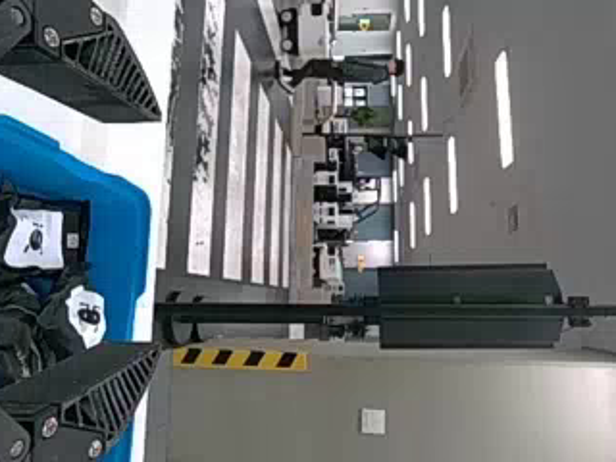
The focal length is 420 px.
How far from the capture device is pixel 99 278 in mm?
471

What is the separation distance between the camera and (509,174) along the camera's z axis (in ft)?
14.557

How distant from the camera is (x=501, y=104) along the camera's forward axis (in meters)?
4.530

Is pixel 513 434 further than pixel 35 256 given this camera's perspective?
Yes

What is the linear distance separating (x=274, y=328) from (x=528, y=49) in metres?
4.242

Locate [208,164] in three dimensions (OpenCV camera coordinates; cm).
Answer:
(-72.7, -48.8, 306.7)

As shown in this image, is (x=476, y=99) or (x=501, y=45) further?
(x=476, y=99)

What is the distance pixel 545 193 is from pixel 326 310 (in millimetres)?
2827

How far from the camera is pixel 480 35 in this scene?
5.370 metres

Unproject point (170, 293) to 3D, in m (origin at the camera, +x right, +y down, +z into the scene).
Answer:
(-0.807, 0.367, 2.454)

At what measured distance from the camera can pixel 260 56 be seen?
184.24 inches

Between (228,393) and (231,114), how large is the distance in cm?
228.8

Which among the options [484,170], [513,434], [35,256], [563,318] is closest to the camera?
[35,256]

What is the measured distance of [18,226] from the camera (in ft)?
1.193

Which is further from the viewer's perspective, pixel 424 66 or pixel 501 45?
pixel 424 66

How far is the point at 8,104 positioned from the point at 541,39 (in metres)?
4.338

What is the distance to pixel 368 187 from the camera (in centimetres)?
837.5

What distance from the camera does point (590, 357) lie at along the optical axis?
7.803 ft

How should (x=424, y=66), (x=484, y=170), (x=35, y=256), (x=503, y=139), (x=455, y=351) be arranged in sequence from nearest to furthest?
(x=35, y=256)
(x=455, y=351)
(x=503, y=139)
(x=484, y=170)
(x=424, y=66)

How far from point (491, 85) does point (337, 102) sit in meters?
3.271

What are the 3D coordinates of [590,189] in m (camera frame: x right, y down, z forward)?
(1.983, -0.292, 2.904)

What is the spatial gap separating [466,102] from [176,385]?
18.192ft

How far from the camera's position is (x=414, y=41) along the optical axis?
706.1cm
